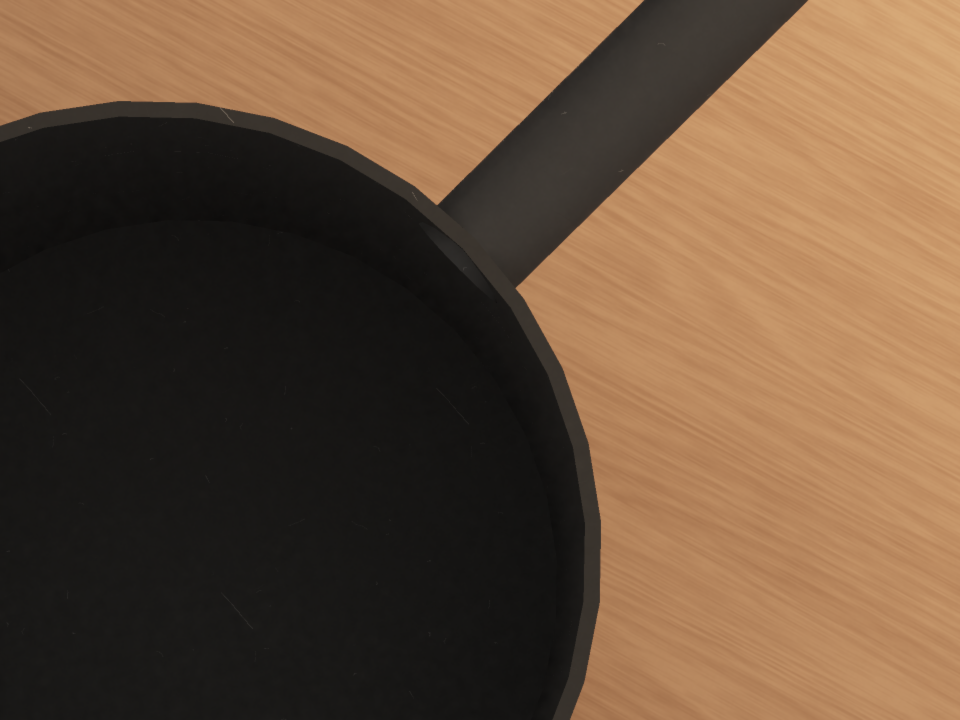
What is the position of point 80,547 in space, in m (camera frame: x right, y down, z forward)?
(-0.086, 0.040, 0.636)

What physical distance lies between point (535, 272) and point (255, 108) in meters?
0.07

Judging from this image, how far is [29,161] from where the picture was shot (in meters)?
0.57

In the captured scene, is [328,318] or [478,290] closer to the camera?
[478,290]

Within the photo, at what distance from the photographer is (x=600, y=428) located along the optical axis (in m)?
0.64

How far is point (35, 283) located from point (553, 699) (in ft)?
0.52

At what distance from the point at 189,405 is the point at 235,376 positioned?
1.2cm

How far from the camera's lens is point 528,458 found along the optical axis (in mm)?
639

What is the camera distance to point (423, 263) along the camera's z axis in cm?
60.0

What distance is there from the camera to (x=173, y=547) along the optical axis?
636mm

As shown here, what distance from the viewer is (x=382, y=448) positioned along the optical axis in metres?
0.64

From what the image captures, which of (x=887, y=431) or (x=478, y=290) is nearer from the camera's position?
(x=478, y=290)

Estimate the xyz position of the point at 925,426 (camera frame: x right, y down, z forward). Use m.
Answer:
(0.097, 0.014, 0.645)

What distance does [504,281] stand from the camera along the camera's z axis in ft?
1.81

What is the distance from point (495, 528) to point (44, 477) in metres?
0.10

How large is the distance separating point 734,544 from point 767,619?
0.02 m

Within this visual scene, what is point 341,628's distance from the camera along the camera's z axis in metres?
0.63

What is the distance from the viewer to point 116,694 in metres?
0.63

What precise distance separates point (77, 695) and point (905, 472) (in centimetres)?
18.5

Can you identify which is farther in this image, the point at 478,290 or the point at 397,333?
the point at 397,333

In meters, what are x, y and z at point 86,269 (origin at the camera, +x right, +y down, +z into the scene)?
(-0.086, -0.020, 0.645)
